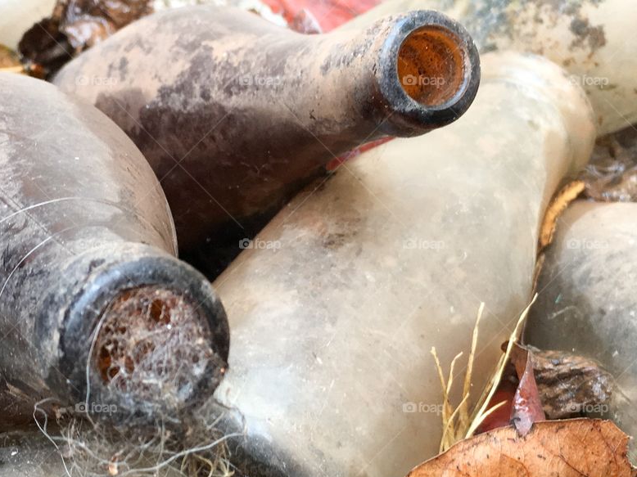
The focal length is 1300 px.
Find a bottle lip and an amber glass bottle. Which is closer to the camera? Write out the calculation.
Bottle lip: pixel (144, 280), depth ≈ 21.0 cm
Amber glass bottle: pixel (267, 101), depth ≈ 31.3 cm
Comparison: 21.0 < 31.3
Closer: bottle lip
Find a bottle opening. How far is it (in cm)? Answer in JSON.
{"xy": [154, 348], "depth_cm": 21.6}
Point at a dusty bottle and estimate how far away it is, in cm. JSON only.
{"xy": [391, 288], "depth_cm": 30.6}
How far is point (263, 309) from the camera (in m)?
0.30
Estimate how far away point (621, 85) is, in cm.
39.9
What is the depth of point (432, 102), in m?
0.29
